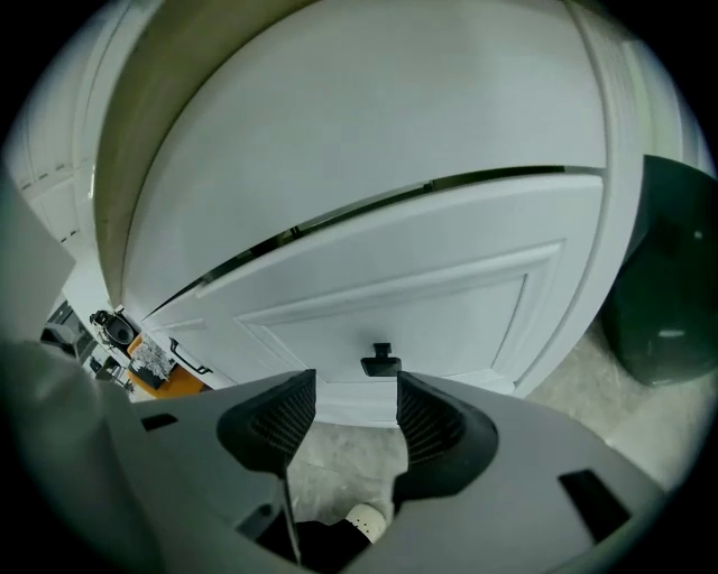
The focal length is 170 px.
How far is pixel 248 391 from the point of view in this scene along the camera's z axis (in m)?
0.060

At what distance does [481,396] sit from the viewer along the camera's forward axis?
0.172 ft

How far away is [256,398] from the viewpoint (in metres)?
0.056

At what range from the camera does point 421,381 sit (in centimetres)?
7.6
